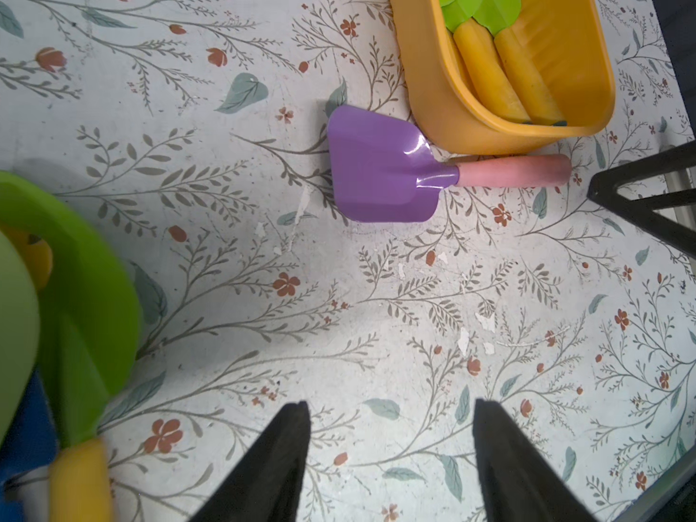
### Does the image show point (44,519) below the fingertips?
yes

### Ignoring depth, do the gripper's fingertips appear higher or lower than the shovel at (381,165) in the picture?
lower

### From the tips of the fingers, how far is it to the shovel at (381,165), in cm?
15.9

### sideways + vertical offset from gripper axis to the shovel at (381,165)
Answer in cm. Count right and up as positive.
(-0.3, 3.0)

